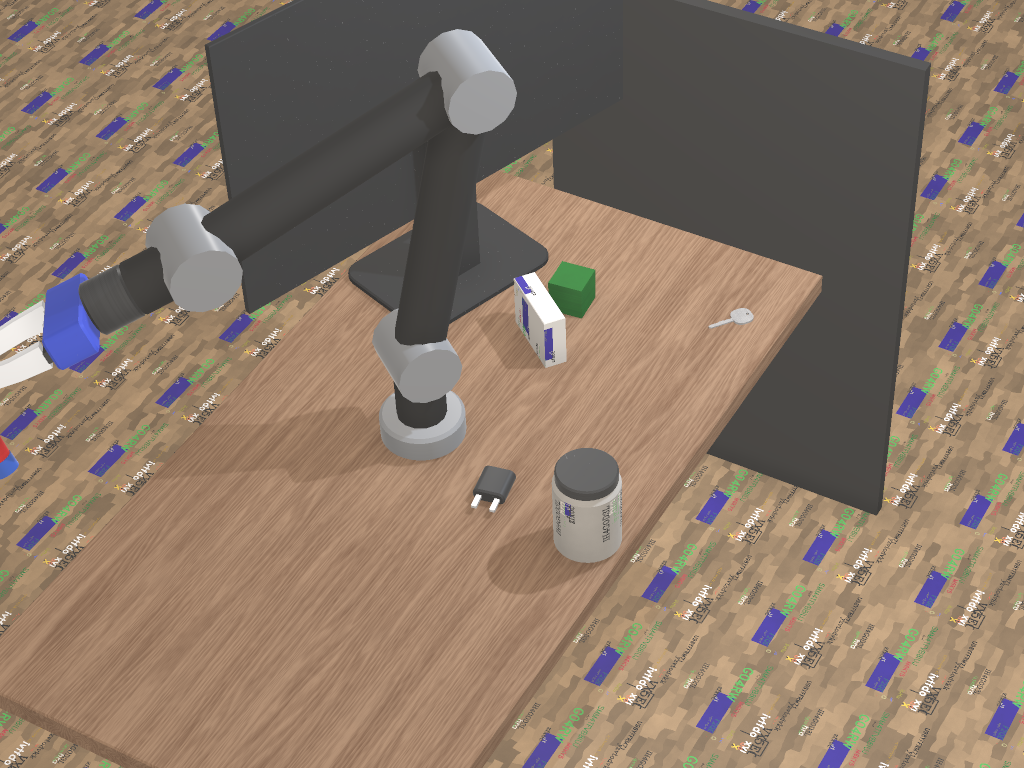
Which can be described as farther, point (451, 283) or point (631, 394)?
point (631, 394)

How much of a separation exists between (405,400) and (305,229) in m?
0.242

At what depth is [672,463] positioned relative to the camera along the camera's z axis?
2.605m

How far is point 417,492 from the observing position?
2.585 metres

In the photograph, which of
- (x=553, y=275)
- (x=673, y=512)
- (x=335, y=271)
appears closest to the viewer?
(x=553, y=275)

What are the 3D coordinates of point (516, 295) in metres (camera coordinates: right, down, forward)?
(0.006, -0.109, 2.757)

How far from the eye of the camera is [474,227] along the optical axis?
9.256ft

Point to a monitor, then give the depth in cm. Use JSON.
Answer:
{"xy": [359, 65], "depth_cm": 256.9}

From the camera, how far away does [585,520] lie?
244.2 cm

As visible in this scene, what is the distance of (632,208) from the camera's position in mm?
3346

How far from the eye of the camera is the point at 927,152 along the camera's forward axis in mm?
4158

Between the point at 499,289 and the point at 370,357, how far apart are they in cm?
19.4

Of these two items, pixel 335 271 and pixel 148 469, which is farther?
pixel 335 271

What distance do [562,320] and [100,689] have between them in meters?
0.708

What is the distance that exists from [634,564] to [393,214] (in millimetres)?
906

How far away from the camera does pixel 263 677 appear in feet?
7.849

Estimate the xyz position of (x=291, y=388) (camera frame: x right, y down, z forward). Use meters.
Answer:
(-0.267, 0.005, 2.722)

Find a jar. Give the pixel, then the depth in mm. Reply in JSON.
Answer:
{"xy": [587, 505], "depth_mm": 2428}

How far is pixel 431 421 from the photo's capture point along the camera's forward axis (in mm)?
2608
